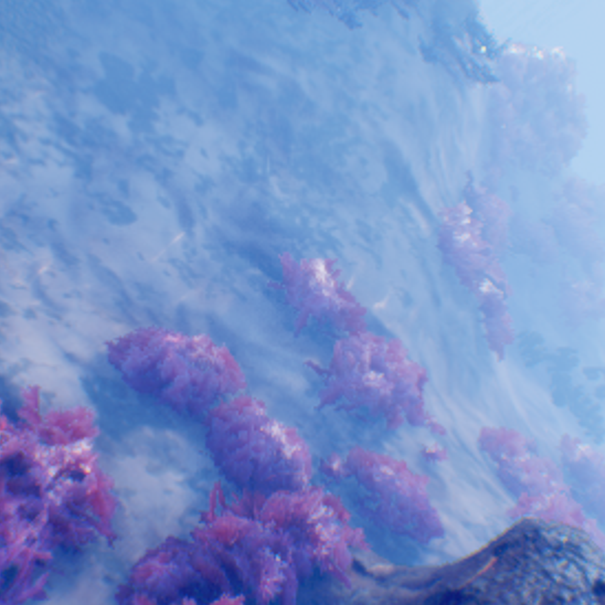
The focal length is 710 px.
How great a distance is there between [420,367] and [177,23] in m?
7.07

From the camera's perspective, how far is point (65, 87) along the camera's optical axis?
9603 millimetres

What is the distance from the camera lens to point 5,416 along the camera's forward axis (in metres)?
6.78

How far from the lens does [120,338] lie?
828 centimetres

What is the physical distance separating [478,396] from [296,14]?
26.9ft

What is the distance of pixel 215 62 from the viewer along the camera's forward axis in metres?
11.9

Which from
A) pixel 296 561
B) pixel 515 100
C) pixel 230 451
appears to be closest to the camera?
pixel 296 561

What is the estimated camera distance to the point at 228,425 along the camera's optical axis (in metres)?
8.22

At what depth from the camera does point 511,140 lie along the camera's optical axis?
21.3 metres

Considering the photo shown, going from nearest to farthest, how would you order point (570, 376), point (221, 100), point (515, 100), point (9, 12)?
point (9, 12)
point (221, 100)
point (515, 100)
point (570, 376)

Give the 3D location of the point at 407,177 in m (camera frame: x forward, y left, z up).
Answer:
(14.28, -2.09, 2.58)

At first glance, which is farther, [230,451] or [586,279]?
[586,279]

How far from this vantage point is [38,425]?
6649mm

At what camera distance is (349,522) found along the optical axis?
28.4ft

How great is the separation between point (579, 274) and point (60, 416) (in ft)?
69.4

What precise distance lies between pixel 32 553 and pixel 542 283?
64.0 ft

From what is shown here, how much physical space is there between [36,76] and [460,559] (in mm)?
7858

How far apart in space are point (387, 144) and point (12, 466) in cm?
972

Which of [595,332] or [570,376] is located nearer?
[570,376]

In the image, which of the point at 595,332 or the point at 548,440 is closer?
the point at 548,440

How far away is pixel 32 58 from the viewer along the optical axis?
9.34 meters

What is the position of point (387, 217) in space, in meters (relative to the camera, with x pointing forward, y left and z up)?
(13.15, -1.55, 1.63)

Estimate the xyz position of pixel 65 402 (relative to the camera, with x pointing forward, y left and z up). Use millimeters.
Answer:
(7351, 2493, -1024)
